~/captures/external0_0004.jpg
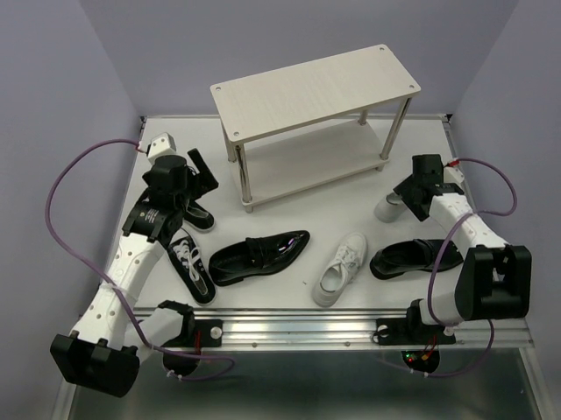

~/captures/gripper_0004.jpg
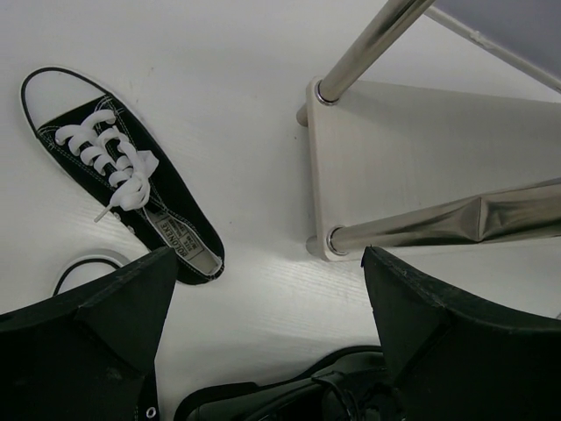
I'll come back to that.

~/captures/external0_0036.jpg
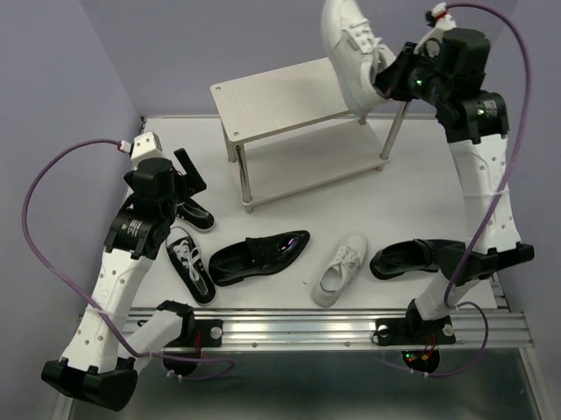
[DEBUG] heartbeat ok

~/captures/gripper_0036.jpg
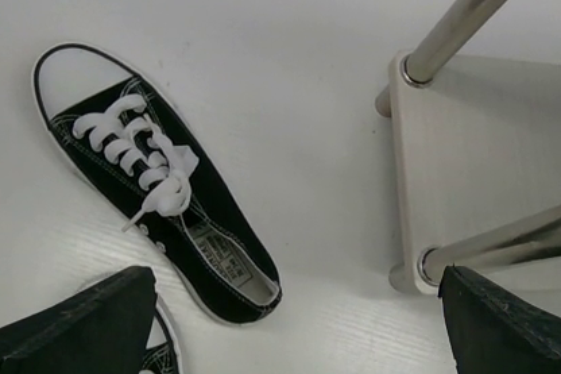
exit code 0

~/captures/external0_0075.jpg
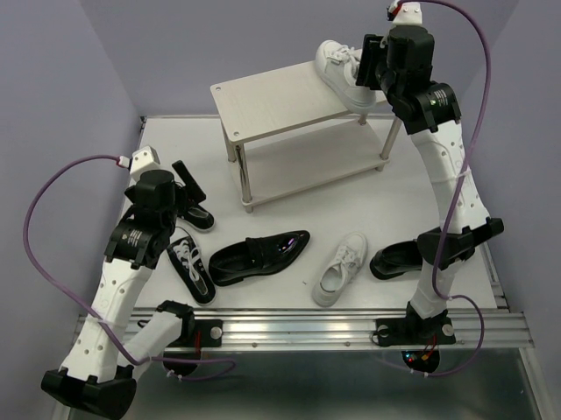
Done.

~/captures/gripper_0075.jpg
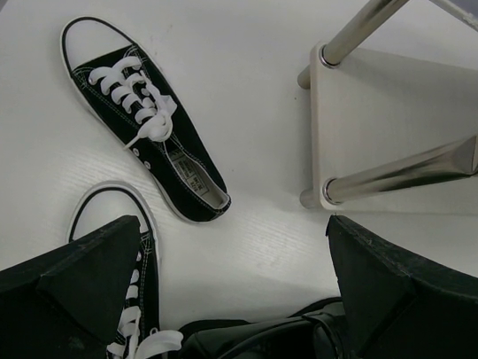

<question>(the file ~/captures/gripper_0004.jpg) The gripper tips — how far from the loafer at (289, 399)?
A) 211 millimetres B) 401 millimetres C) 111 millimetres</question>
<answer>A</answer>
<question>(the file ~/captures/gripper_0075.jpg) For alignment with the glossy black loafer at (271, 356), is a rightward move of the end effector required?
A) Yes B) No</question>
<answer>A</answer>
